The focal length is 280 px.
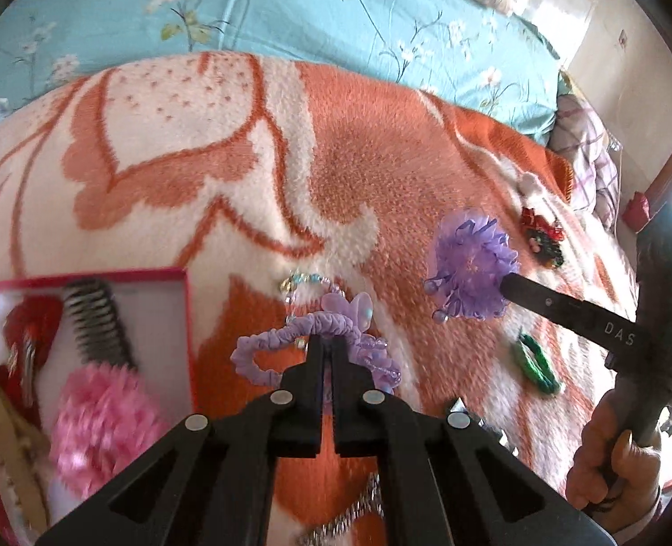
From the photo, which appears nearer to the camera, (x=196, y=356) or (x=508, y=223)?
(x=196, y=356)

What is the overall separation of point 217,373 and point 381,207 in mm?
217

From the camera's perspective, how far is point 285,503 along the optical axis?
130mm

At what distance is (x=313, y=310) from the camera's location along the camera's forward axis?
0.713ft

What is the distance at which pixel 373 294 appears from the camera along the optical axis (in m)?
0.236

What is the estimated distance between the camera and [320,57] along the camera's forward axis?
0.998ft

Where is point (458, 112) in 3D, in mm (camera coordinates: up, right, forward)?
(279, 217, 389)

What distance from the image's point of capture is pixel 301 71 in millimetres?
266

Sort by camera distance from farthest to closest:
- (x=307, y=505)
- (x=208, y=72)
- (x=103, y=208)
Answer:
(x=208, y=72), (x=103, y=208), (x=307, y=505)

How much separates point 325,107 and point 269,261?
0.707 ft

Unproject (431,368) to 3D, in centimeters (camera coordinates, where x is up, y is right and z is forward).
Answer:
(-7.7, 7.8, 20.5)

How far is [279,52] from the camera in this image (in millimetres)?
281

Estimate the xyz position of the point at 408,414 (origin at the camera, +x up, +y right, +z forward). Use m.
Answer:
(-0.041, 0.021, 0.070)

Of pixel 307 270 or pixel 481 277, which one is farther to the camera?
pixel 307 270

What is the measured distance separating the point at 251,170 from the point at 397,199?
15.5cm

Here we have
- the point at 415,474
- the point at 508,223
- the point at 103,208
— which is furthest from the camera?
the point at 508,223

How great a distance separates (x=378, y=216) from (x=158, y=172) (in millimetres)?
223

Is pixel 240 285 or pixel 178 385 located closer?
pixel 178 385

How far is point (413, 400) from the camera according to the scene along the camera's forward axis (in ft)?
0.625

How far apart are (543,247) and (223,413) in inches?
15.76

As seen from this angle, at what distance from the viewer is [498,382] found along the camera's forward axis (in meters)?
0.202

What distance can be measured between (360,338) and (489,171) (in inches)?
14.86

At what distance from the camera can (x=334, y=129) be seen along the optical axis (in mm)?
304
